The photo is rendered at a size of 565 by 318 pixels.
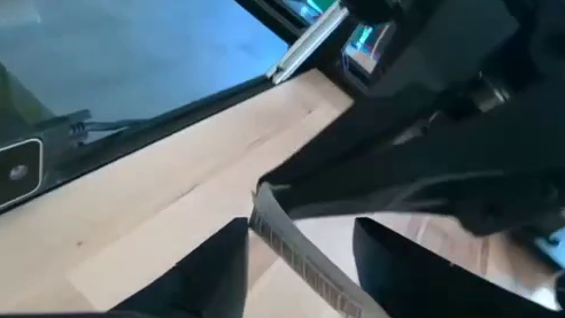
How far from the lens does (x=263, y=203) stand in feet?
0.323

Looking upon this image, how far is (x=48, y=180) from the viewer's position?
229mm

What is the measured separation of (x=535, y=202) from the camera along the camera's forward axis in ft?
0.352

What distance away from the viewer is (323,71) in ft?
1.733

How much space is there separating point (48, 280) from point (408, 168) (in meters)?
0.197

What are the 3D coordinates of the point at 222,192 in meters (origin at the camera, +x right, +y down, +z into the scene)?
(-0.048, 0.027, 0.296)

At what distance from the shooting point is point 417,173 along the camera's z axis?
0.325 feet

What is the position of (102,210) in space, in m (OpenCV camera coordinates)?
(-0.117, 0.034, 0.236)

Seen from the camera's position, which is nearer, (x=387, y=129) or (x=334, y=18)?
(x=387, y=129)

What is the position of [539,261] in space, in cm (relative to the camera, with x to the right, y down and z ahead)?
(32.7, 13.1, 47.7)

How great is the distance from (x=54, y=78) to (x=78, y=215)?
4.450 feet

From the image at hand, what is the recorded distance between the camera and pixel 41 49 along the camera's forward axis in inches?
55.19

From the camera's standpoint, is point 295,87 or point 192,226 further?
point 295,87

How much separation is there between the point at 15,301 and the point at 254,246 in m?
0.148

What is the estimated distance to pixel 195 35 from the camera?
2028 millimetres

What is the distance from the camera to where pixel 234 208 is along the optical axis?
29.1cm

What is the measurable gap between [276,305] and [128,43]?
1724 millimetres

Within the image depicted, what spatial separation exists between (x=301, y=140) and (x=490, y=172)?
30.3cm

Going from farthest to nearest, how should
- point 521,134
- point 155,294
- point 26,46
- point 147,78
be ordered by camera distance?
point 147,78 > point 26,46 > point 521,134 > point 155,294

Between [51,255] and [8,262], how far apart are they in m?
0.020

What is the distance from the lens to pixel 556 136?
94mm

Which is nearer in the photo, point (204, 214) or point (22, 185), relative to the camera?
point (22, 185)

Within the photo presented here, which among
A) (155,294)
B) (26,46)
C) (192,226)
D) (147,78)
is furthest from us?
(147,78)
